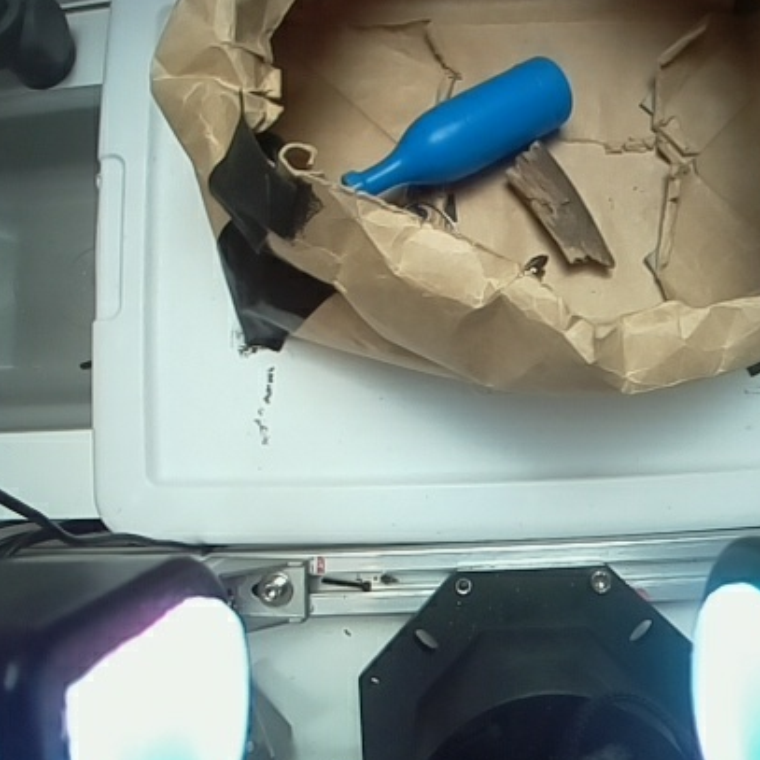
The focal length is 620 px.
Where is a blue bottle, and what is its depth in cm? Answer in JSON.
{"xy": [492, 120], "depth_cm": 27.2}
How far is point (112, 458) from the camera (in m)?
0.286
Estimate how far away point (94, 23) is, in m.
0.311
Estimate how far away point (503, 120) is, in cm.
27.3
